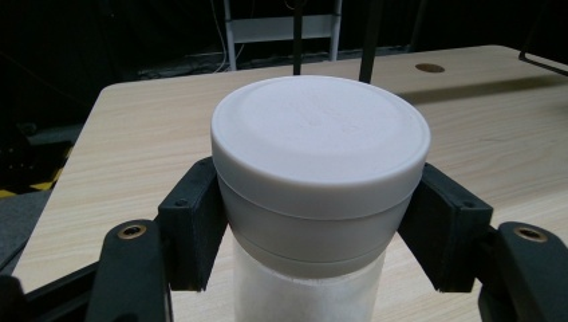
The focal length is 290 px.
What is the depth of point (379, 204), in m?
0.07
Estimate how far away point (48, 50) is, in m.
1.26
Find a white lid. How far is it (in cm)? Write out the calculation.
Location: (320, 140)
Edge pixels: (213, 148), (428, 148)
Size in the image = 428 - 213 = 215 px
Real size ≈ 5.2 cm
Distance = focal length · real size / size in the image = 290 · 5.2 / 215 = 7.0 cm
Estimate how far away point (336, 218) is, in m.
0.06
